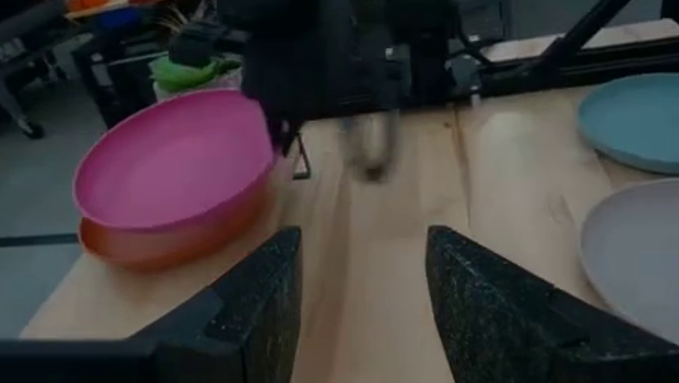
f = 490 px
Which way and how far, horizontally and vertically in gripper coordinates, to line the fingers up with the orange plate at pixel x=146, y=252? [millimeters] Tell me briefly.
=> Move 171 millimetres left and 160 millimetres down.
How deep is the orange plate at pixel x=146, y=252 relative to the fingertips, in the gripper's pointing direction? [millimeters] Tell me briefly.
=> Approximately 278 millimetres.
